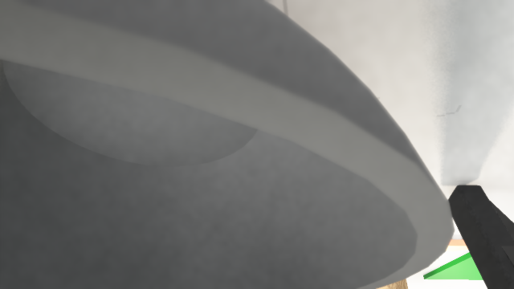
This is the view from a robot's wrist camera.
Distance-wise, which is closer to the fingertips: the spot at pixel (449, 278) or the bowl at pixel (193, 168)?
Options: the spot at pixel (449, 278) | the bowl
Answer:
the bowl
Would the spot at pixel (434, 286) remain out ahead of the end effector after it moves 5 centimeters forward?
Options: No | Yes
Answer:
No
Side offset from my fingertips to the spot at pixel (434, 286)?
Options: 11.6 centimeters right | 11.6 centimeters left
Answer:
11.6 centimeters right
